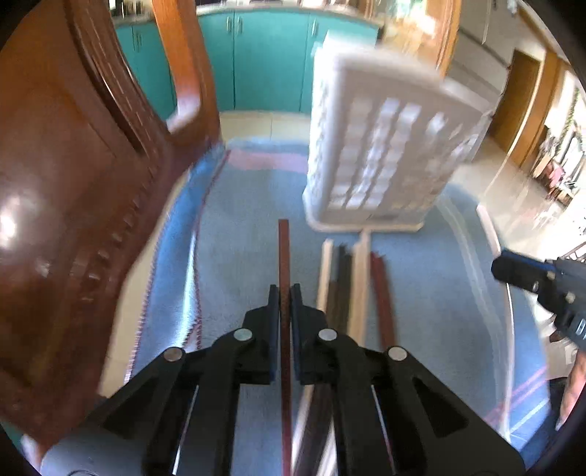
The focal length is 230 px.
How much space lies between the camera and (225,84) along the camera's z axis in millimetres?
1136

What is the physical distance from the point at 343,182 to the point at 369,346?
0.13m

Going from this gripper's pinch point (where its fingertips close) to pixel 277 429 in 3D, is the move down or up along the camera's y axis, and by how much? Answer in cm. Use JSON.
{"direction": "down", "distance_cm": 9.9}

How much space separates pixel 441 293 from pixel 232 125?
137.3 cm

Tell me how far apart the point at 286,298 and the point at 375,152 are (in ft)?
0.38

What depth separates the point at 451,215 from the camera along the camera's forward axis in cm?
24.2

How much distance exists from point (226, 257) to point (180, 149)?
4.14 inches

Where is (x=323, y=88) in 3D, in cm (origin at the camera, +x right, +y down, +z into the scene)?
(2.4, -8.8, 11.1)

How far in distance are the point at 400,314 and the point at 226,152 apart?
0.26 meters

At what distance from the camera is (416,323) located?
0.534 feet

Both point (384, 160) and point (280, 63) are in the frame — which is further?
point (280, 63)

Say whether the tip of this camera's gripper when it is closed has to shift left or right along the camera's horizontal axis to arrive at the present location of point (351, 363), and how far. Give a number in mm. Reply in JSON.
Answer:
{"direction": "right", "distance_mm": 22}

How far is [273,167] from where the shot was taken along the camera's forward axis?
0.27 metres

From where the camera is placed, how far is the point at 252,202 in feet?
0.77

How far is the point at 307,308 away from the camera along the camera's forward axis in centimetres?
9.7

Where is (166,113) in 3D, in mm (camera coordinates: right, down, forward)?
(-732, -770, 1124)

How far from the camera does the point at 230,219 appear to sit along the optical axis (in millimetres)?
214

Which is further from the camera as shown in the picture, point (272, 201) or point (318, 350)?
point (272, 201)

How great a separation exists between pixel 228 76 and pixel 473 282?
4.859 ft

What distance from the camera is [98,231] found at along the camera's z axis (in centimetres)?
9.4

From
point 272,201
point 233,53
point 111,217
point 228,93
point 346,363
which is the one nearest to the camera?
point 346,363

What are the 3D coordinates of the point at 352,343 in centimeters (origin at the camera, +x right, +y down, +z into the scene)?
(2.5, 3.8, 7.1)

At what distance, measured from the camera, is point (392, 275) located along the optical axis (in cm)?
19.5

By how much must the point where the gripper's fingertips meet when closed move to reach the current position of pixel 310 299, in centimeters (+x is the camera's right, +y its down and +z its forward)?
(2.3, 1.7, 4.8)

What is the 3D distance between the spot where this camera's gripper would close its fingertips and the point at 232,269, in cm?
7.1

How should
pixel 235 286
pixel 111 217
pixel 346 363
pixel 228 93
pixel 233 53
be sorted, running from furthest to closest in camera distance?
pixel 228 93 → pixel 233 53 → pixel 235 286 → pixel 111 217 → pixel 346 363

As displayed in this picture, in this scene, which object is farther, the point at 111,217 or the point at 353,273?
the point at 353,273
